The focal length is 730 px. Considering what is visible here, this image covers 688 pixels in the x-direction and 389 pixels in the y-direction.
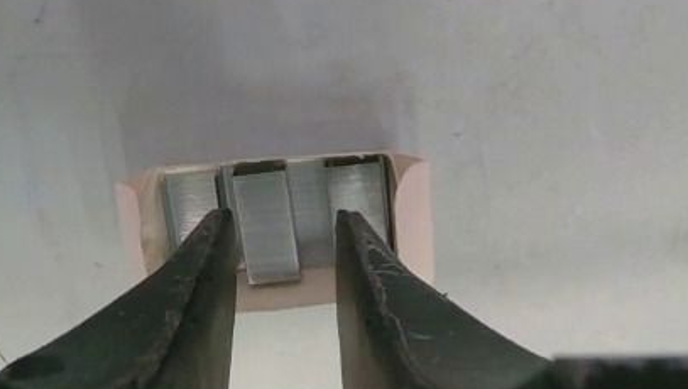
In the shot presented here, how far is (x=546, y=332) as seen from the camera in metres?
0.18

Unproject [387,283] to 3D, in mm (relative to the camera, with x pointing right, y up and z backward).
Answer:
(6, -12, -104)

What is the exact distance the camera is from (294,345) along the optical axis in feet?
0.60

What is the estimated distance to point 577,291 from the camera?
7.08 inches

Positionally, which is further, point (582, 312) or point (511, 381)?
point (582, 312)

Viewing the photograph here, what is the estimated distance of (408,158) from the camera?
16.8cm

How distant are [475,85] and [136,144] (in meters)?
0.08

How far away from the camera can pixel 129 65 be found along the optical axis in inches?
6.36

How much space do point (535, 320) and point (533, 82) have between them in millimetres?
58

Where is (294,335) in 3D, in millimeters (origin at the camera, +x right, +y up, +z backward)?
(-12, -35, -181)

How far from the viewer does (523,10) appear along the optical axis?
0.526 feet

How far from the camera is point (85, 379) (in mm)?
69

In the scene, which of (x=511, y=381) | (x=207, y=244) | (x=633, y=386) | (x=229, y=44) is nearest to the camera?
(x=633, y=386)

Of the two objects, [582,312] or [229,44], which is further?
[582,312]

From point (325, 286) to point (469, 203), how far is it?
0.04 meters

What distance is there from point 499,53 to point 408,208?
4.0 centimetres

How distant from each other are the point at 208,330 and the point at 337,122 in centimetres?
7.7

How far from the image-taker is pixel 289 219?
16.7cm

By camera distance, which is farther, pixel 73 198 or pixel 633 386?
pixel 73 198

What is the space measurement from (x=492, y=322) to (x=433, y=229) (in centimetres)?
2.8

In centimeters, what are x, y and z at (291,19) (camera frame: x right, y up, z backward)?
(-1.2, 3.9, -16.0)

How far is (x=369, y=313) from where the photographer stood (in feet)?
0.31

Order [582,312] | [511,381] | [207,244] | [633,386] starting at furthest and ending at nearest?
[582,312]
[207,244]
[511,381]
[633,386]
